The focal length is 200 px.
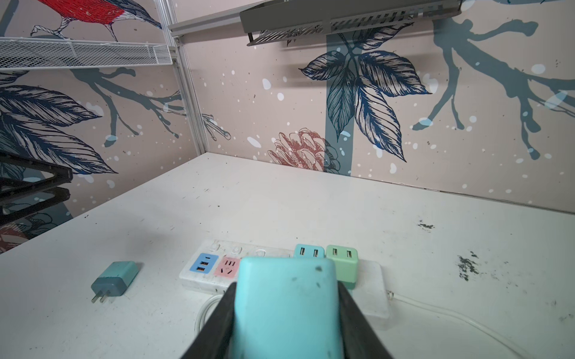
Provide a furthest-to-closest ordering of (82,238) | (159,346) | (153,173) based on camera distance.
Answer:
(153,173), (82,238), (159,346)

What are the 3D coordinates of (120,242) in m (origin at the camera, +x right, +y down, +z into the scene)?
(-0.349, 0.130, 0.424)

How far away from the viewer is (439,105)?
1.533 feet

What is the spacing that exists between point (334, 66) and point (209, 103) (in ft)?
1.66

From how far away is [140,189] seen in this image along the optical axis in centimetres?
61.6

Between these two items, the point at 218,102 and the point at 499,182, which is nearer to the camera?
the point at 499,182

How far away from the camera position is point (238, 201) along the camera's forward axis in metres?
0.52

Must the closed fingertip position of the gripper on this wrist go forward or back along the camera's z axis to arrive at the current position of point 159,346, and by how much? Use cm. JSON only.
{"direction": "forward", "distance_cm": 16.2}

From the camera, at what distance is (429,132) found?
1.631 ft

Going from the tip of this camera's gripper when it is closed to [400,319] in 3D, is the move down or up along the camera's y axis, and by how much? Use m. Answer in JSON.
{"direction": "down", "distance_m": 0.125}

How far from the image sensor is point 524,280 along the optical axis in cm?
29.3

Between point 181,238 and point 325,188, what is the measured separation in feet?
1.18

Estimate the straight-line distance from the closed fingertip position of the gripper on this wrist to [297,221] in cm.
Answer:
34.8

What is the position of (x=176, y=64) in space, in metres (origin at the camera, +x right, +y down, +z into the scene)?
(-0.405, -0.386, 0.743)

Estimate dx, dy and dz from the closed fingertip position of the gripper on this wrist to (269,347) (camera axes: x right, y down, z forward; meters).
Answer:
(-0.005, 0.004, -0.026)

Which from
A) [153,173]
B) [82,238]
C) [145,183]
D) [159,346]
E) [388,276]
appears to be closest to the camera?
[159,346]

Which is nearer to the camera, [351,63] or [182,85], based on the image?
[351,63]

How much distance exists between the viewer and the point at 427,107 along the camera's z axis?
1.576ft

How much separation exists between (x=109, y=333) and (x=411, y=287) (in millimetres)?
428

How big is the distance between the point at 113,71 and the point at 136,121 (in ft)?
0.46

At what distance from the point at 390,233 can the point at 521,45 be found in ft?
1.34

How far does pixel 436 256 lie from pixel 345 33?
49.7cm

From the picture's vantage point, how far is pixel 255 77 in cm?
66.3

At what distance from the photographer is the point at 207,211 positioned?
498mm

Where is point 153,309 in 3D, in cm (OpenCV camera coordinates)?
(-19.6, 18.5, 29.7)

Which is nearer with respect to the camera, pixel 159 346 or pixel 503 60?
pixel 159 346

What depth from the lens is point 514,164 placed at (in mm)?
442
